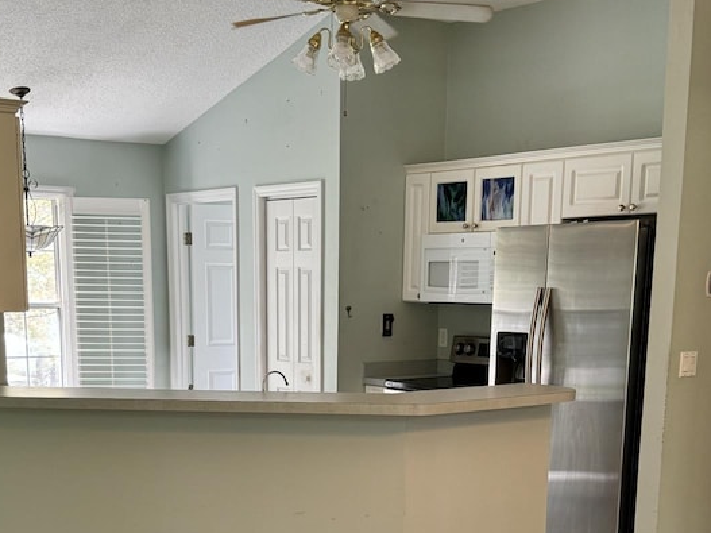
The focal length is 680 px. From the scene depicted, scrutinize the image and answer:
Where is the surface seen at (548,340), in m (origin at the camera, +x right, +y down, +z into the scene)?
(0.96, 0.37, 3.45)

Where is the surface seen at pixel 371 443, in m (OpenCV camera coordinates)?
(0.05, 0.59, 2.29)

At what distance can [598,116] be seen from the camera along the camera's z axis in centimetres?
401

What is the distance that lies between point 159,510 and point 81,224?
347 centimetres

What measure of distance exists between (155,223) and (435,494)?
3.93 metres

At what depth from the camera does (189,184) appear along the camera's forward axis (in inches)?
211

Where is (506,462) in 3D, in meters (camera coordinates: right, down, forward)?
(0.54, 0.70, 2.47)

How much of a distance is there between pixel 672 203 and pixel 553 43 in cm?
157

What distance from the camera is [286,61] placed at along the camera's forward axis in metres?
4.48

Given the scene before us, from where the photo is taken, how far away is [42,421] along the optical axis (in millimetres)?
2301

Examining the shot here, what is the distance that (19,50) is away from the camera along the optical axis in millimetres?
3846

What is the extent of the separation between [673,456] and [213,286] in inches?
138

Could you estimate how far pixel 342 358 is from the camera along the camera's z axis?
4216 millimetres

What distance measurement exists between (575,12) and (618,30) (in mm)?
303

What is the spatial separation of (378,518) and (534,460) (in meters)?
0.63

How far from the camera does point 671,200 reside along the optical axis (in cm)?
306

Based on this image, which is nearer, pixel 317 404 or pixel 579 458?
pixel 317 404

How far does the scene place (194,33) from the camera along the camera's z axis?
13.5 feet

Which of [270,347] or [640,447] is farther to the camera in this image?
[270,347]

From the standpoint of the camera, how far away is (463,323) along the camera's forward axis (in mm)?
4553

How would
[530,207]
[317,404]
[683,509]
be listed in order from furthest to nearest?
[530,207]
[683,509]
[317,404]

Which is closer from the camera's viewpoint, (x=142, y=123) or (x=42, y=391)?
(x=42, y=391)

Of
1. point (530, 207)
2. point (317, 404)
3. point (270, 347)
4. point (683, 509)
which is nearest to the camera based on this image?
point (317, 404)
